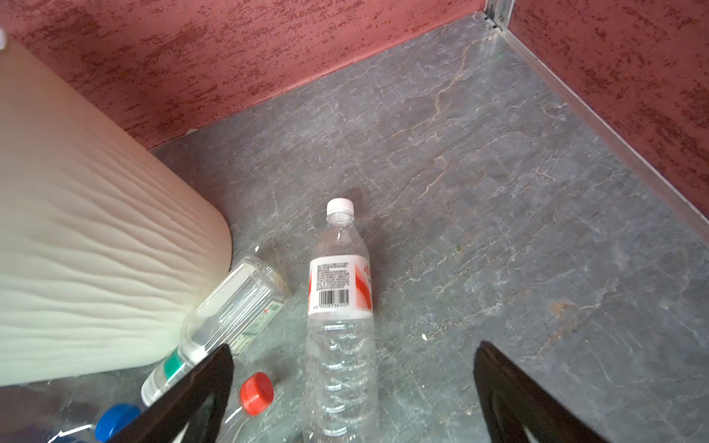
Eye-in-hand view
Operator: Does dragging the green-banded bottle at pixel x=229, y=311 rightward take it away from the middle of the image?
Robot: no
Operator: To make the green-banded bottle at pixel x=229, y=311 bump the white-capped bottle at pixel x=340, y=307 by a sideways shove, should the shove go leftward or rightward, as the camera sees it?
Robot: rightward
Operator: Pushing it away from the image centre, which direction does the bin at pixel x=76, y=250 go: left or right?
Robot: left
Operator: Which border of the image, left or right, is farther from the bin at pixel x=76, y=250?
Robot: right
